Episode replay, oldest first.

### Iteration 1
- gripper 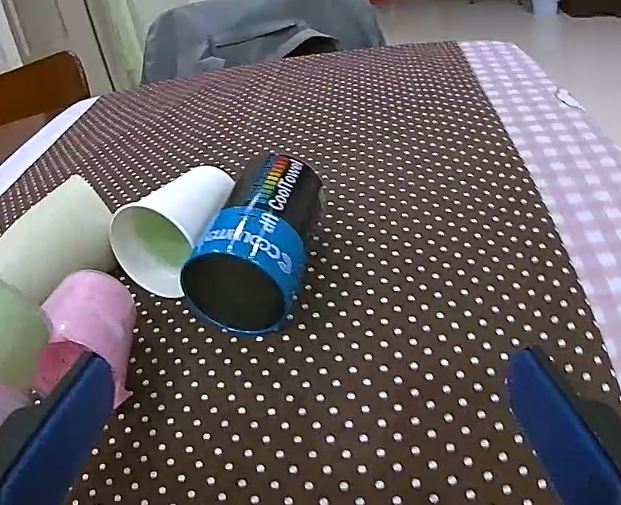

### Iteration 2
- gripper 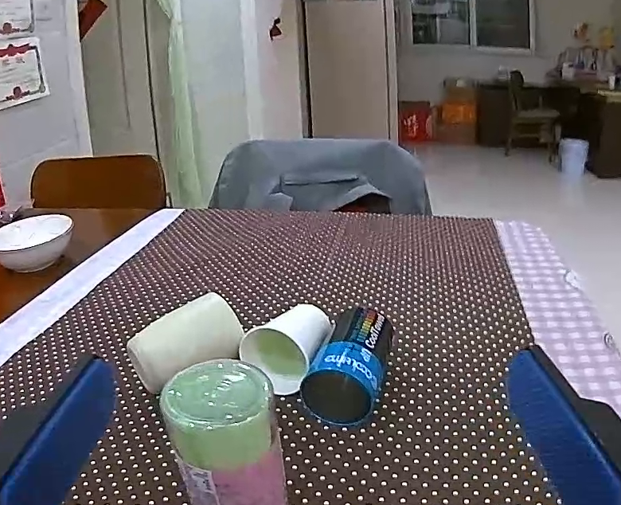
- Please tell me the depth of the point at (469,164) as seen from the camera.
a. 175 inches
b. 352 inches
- a. 175 inches
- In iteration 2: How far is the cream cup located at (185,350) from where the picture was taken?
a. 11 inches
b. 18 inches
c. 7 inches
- b. 18 inches
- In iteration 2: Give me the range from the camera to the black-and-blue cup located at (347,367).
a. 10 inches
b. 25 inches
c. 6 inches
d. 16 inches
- d. 16 inches
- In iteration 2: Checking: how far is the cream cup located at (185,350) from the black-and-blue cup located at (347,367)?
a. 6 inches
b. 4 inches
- a. 6 inches
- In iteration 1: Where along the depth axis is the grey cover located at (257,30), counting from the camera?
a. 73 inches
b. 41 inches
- b. 41 inches
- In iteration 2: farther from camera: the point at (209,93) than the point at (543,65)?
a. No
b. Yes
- a. No
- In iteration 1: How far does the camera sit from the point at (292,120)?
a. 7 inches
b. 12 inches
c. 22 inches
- c. 22 inches
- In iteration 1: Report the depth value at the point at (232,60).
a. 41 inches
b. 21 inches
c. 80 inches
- a. 41 inches
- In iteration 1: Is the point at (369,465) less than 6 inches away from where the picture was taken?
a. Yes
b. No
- b. No
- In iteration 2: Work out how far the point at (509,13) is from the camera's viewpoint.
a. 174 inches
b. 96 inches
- a. 174 inches
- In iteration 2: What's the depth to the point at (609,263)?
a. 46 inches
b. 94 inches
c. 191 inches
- b. 94 inches
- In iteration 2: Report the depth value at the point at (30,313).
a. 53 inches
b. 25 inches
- b. 25 inches
